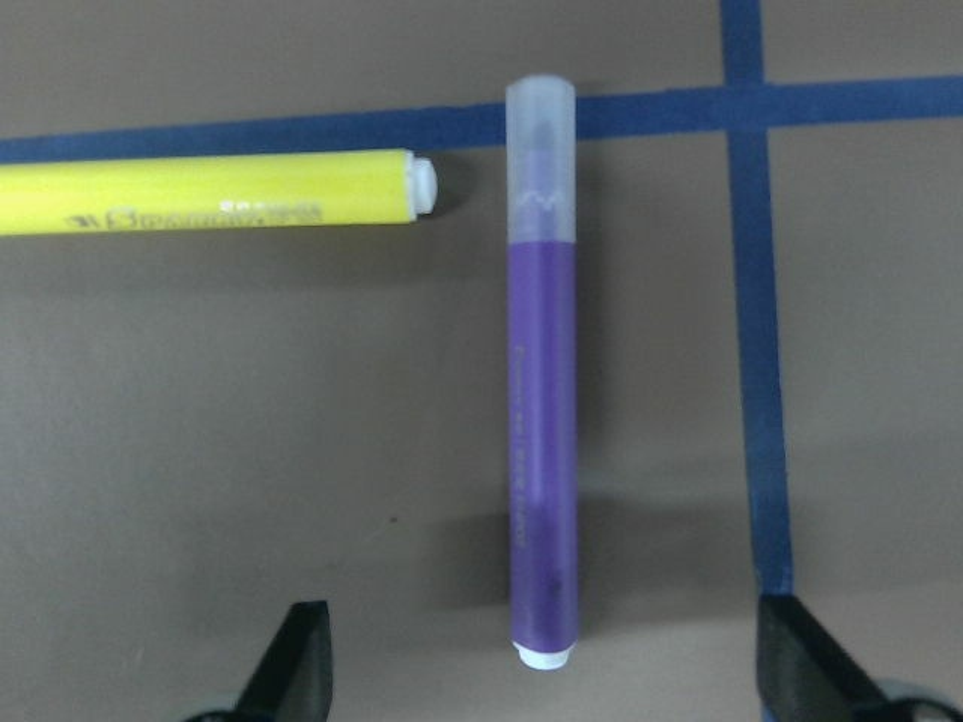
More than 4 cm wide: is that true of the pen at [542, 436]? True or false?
false
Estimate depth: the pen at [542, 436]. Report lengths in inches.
Its depth is about 6.2 in.
